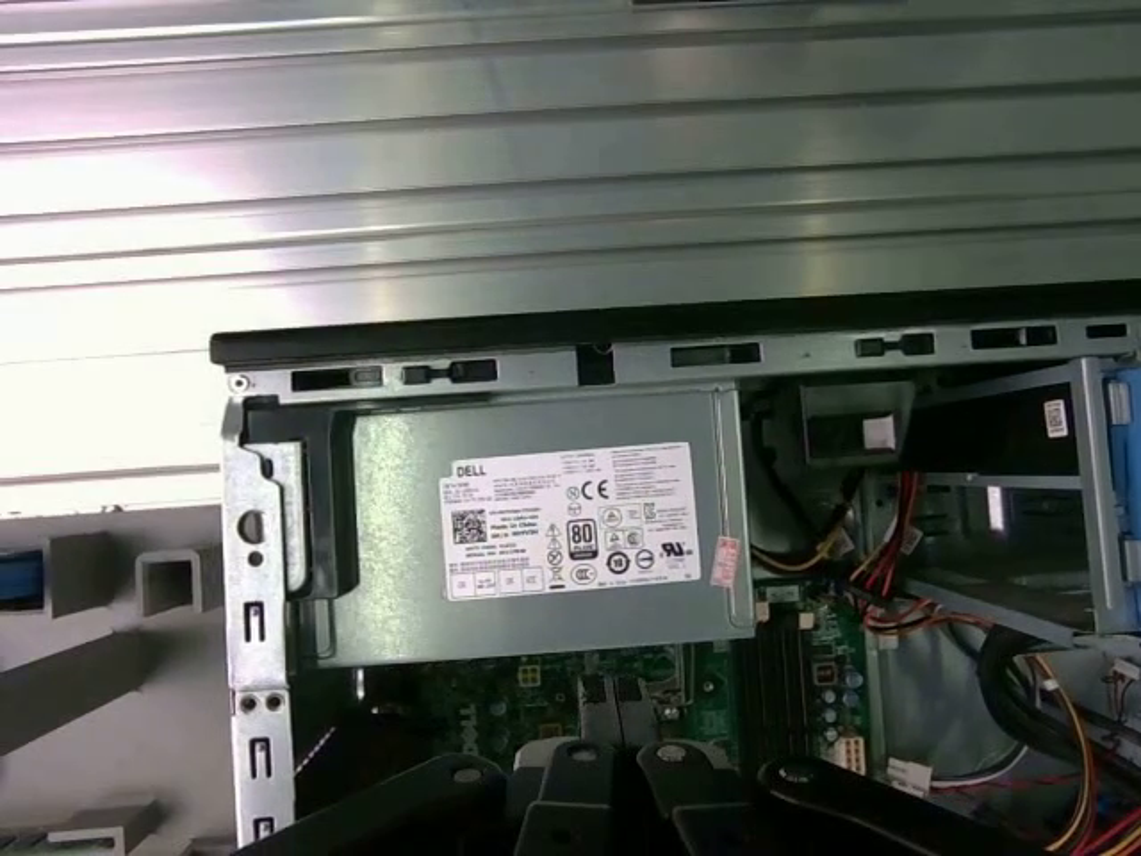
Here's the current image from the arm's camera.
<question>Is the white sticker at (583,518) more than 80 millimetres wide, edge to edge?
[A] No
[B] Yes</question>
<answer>[A]</answer>
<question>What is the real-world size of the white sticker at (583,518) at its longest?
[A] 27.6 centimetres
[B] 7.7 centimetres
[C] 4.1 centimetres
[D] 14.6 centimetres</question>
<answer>[B]</answer>
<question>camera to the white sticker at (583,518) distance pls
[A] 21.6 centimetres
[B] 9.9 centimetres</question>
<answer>[A]</answer>
